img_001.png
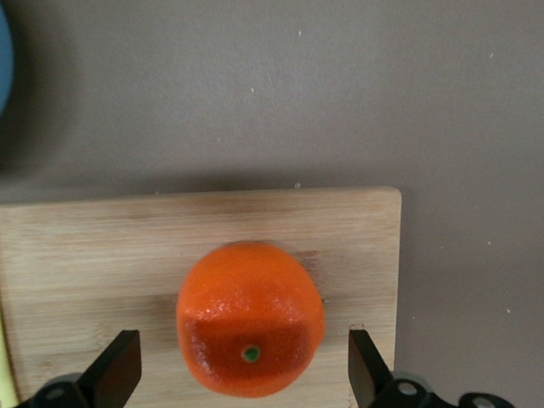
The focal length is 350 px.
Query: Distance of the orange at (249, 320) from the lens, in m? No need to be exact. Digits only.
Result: 0.15
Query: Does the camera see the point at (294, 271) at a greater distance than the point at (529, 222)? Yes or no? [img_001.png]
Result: no
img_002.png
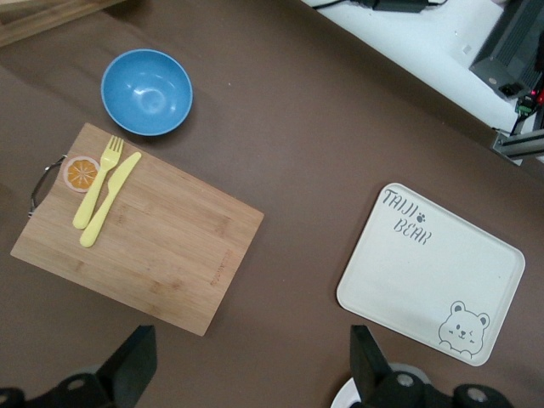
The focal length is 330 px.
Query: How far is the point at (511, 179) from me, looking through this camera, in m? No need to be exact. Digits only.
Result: 0.70
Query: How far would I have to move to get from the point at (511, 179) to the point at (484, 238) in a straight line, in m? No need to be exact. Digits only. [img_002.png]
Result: 0.14
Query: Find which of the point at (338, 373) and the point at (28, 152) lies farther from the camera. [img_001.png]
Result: point at (338, 373)
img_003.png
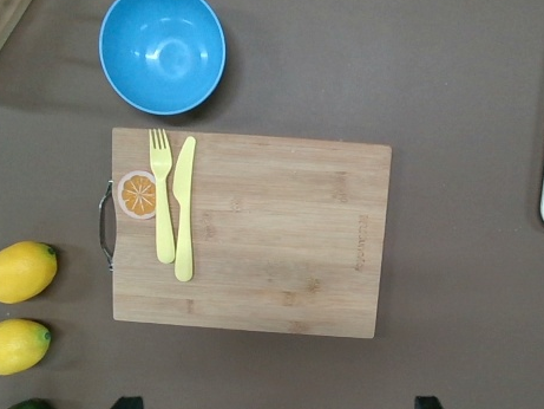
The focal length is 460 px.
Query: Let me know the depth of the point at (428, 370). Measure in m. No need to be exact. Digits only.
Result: 0.56
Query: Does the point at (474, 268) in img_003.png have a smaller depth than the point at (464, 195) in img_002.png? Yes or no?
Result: yes
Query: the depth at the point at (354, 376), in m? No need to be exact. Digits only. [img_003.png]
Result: 0.57
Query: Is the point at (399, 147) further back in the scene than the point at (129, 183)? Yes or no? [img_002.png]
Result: yes
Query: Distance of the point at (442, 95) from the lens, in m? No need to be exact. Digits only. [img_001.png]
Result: 0.21
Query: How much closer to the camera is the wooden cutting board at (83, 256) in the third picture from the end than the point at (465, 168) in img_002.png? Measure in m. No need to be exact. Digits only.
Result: 0.49
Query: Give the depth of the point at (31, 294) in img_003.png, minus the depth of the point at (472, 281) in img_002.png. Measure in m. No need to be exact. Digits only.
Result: -0.12
